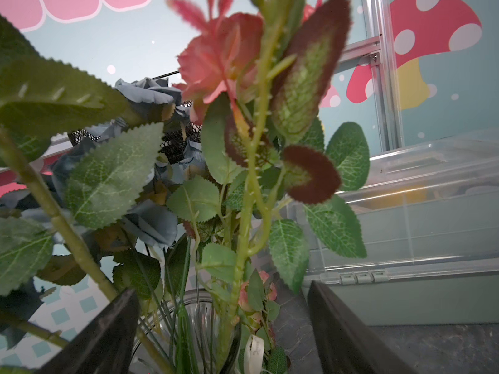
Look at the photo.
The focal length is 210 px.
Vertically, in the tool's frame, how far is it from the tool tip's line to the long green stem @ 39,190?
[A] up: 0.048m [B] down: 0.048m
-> [A] up: 0.048m
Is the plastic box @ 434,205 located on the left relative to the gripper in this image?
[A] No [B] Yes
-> [A] No
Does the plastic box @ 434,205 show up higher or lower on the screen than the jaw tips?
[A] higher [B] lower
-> [A] higher
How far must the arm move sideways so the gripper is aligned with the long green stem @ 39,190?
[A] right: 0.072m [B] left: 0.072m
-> [B] left: 0.072m
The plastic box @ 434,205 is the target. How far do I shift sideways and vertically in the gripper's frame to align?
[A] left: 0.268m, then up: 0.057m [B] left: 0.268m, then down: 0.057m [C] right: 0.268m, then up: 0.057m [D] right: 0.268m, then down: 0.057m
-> [D] right: 0.268m, then down: 0.057m
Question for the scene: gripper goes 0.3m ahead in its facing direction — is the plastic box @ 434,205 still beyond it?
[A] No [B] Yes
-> [A] No
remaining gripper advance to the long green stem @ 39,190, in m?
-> 0.010m
